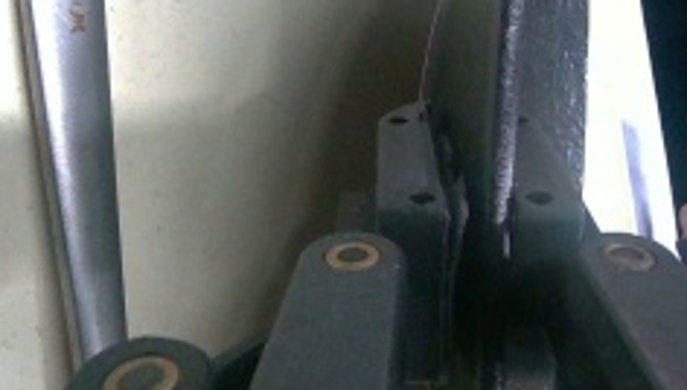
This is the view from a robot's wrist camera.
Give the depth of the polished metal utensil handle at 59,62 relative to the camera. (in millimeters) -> 96 millimetres
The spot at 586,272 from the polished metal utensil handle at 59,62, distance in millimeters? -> 79 millimetres
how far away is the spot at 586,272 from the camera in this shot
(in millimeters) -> 70 millimetres
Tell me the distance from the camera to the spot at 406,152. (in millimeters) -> 97 millimetres
